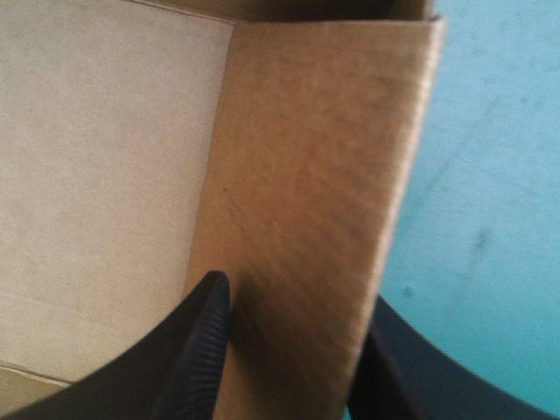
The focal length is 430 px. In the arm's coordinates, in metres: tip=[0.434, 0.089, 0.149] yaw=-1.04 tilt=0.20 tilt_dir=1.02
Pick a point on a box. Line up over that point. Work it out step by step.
Box: pixel (185, 139)
Where the gripper would land: (283, 303)
Offset right in the picture ~ -0.046 m
Offset up in the picture ~ 0.041 m
Picture right, in the arm's axes = (cos(yaw), sin(yaw)) = (cos(-1.04), sin(-1.04)) = (0.506, -0.862)
Picture up, in the arm's axes = (-sin(yaw), cos(yaw)) = (0.862, 0.506)
Move = offset right * picture right + offset up * picture up = -0.046 * (0.506, -0.862) + 0.041 * (0.862, 0.506) = (0.012, 0.060) m
New position = tip + move = (0.434, 0.089) + (0.012, 0.060) = (0.446, 0.149) m
Distance to move = sqrt(0.012**2 + 0.060**2) = 0.061 m
Lined up before the move (within 0.02 m)? 0.061 >= 0.02, so no
